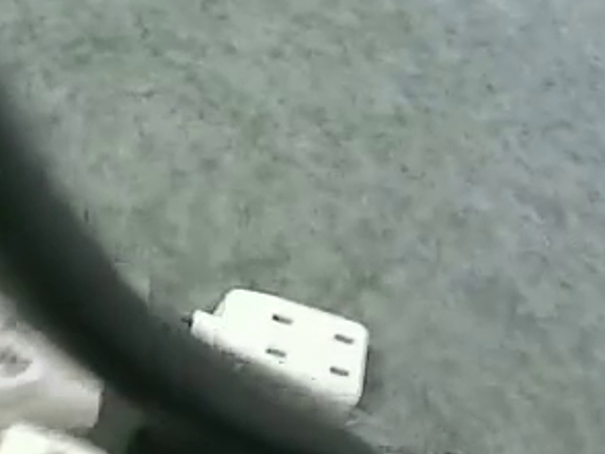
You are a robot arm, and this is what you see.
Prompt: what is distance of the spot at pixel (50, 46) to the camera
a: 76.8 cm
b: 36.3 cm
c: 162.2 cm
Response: b

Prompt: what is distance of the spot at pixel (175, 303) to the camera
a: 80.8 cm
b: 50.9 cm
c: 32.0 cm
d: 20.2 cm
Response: c

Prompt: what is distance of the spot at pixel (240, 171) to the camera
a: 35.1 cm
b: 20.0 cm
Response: a

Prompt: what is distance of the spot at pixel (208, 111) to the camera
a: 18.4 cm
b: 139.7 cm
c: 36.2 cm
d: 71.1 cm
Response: c

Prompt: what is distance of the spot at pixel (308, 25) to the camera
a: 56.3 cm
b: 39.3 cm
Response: b

